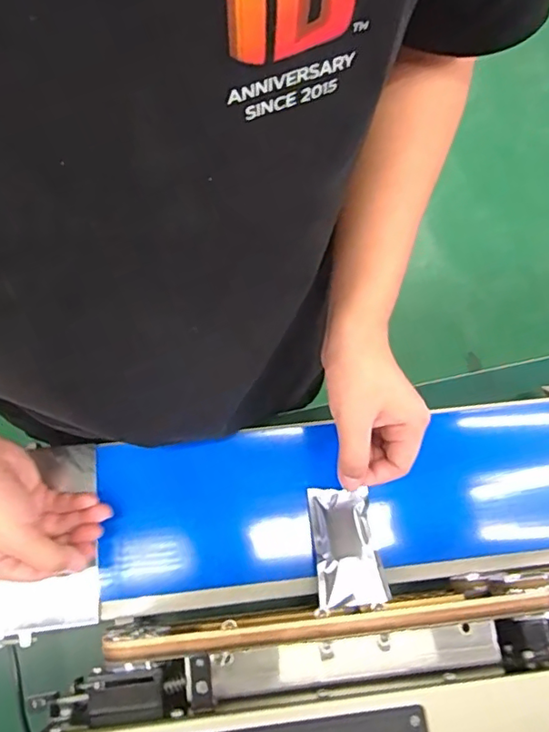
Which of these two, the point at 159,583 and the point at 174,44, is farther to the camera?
the point at 159,583

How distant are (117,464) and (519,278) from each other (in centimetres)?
143.5

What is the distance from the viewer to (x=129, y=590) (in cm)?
47.5

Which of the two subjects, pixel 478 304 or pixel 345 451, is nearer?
pixel 345 451

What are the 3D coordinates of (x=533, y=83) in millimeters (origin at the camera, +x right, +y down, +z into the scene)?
(877, -961, 1862)

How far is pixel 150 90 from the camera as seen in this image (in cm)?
19.5

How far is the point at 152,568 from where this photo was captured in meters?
0.49

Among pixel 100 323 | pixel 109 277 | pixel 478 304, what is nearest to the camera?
pixel 109 277

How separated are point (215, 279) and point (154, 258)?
4.2cm

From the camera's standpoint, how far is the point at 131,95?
0.20 metres

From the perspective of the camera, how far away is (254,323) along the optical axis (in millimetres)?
360

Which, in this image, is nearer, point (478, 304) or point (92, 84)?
point (92, 84)

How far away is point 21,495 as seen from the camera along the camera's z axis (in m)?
0.42

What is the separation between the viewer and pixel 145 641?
39.6 cm

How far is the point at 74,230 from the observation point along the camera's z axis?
24.4 cm

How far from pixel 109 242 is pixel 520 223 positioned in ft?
5.60

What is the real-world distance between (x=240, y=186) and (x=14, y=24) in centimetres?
10.6

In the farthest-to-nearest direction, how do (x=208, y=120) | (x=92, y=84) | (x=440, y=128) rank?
(x=440, y=128), (x=208, y=120), (x=92, y=84)

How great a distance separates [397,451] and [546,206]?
5.108ft

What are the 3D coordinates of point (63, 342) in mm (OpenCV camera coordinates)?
(-118, -13, 306)

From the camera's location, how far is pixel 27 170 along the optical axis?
210 mm

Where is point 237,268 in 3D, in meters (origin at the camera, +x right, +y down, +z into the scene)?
(-0.020, -0.054, 0.304)

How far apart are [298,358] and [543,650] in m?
0.30
